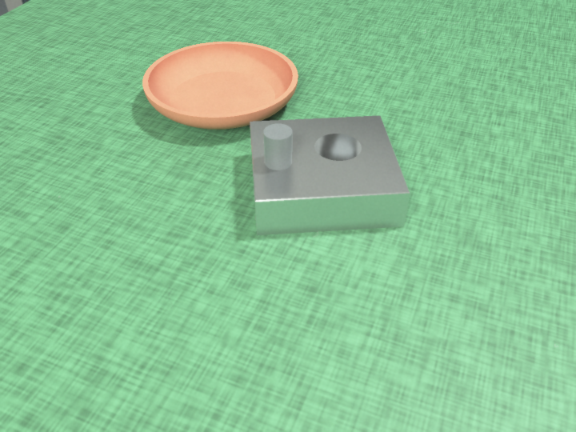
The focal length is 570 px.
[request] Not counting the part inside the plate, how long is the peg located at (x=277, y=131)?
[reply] Roughly 2 cm
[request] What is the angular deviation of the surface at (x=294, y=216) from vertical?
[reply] Roughly 0 deg
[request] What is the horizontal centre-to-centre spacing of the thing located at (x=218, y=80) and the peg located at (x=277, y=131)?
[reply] Roughly 11 cm
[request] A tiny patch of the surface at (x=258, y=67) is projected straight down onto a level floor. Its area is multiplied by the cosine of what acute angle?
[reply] Roughly 39 deg
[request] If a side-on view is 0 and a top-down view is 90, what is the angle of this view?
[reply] Roughly 42 deg
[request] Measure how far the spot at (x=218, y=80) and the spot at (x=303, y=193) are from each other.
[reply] Roughly 17 cm
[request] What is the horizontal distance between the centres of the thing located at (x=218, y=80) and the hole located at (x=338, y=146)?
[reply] Roughly 12 cm
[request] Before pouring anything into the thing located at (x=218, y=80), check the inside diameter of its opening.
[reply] Roughly 10 cm
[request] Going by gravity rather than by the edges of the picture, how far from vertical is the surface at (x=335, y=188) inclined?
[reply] Roughly 90 deg
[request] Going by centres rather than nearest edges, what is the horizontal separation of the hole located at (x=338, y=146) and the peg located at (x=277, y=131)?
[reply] Roughly 4 cm
